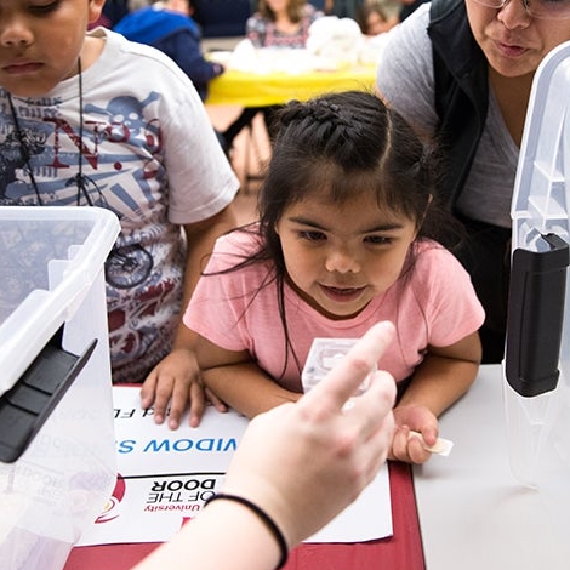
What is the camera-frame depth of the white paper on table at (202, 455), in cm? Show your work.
Edge pixels: (80, 538), (393, 532)
Real span across the line of sight ~ 31.3 cm
Span in the image = sqrt((393 - 80)**2 + (538 - 532)**2) = 313 px
Focal length ~ 750 px
Depth = focal length * real span / span in the image = 750 * 31.3 / 313 = 75.0 cm
